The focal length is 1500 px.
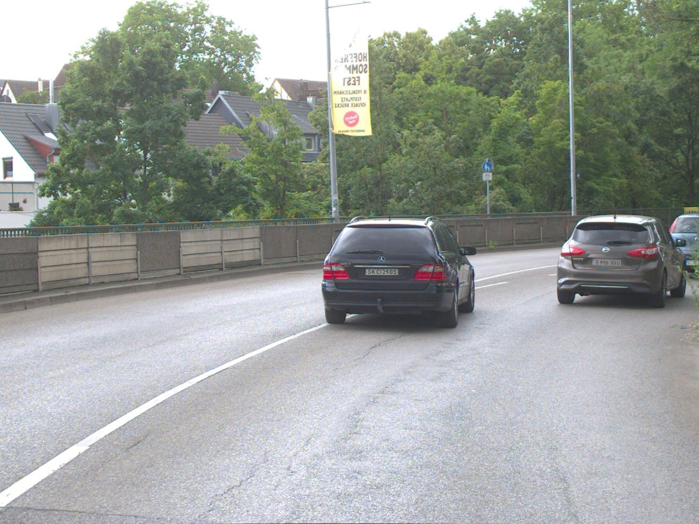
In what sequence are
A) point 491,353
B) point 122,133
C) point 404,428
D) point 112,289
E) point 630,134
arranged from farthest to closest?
point 630,134, point 122,133, point 112,289, point 491,353, point 404,428

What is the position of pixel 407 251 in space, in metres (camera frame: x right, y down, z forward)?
(0.76, -0.14, 19.35)

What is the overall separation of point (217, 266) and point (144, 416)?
1965cm

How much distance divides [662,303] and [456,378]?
11083 millimetres

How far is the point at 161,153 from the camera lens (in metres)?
46.0

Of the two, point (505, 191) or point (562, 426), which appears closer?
point (562, 426)

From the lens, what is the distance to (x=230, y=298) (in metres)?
25.6

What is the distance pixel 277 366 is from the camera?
15390 mm

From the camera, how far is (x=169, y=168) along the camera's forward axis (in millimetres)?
44803

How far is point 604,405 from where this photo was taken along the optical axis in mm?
12882

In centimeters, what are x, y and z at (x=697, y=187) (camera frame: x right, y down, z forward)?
(1818, -388, 7864)

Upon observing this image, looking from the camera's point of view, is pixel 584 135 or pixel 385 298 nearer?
pixel 385 298

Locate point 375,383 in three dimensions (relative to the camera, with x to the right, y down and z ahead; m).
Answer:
(0.25, 1.15, 14.26)

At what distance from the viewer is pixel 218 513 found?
8044 millimetres

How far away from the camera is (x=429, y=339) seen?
61.7 feet

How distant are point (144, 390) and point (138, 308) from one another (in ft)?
32.3

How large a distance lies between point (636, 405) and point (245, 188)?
33174 mm

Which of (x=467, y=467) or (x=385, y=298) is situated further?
(x=385, y=298)

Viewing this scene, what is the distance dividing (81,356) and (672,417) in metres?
6.79

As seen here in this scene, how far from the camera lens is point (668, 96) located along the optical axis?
76.2 metres

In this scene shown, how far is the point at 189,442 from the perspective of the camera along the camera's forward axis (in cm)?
1050

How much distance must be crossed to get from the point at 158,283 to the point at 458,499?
1894 cm

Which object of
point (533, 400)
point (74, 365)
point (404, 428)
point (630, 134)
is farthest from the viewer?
point (630, 134)
